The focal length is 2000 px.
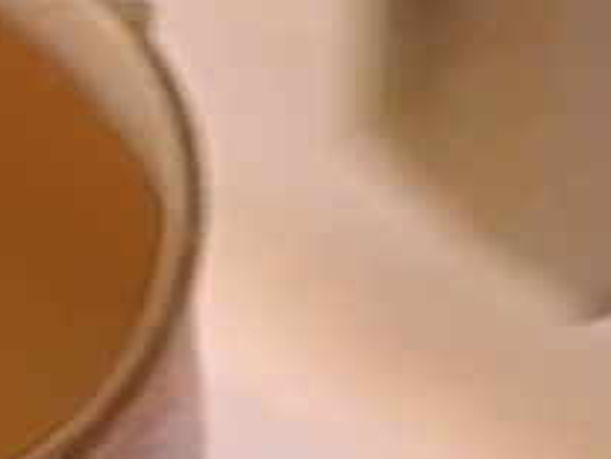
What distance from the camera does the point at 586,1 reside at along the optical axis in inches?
14.33

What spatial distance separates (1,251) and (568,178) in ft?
1.002

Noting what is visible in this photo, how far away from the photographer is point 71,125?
2.112ft

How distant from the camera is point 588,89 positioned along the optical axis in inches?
14.52

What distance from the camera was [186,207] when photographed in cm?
50.1

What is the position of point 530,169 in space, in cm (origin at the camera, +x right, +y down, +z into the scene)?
(4.2, -1.1, 38.8)

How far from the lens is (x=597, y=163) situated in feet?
1.229

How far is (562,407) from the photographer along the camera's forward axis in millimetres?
1218

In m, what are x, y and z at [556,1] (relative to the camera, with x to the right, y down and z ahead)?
(0.045, -0.041, 0.369)

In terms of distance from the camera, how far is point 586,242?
0.385 meters

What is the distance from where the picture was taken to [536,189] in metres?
0.390

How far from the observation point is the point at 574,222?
0.385 m

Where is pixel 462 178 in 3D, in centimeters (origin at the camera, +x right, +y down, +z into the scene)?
(3.1, -1.0, 40.4)
